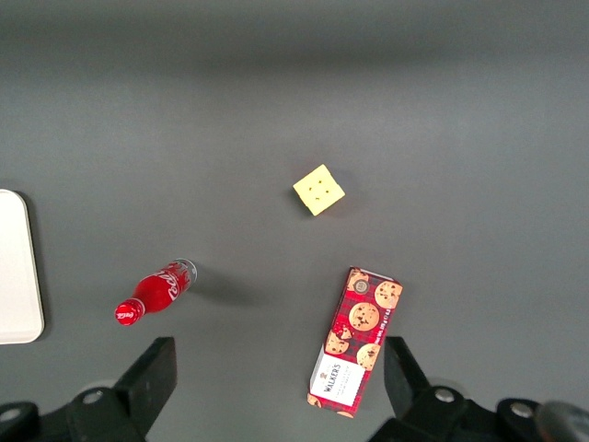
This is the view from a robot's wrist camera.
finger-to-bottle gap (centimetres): 37.2
